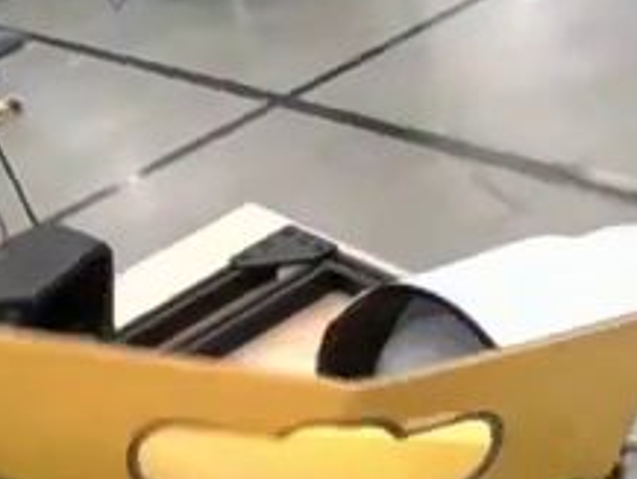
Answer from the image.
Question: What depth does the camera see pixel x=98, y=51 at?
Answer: 4.66 m

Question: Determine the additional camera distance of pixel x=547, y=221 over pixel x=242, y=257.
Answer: 1.72 m

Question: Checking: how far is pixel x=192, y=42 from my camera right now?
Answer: 4.38 m

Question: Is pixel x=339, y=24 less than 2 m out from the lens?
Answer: nope

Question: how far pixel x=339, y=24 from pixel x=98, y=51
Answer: 1.25 m

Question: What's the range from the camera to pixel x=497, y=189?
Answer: 2.67 m

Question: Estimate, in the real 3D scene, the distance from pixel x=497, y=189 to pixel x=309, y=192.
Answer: 0.55 m

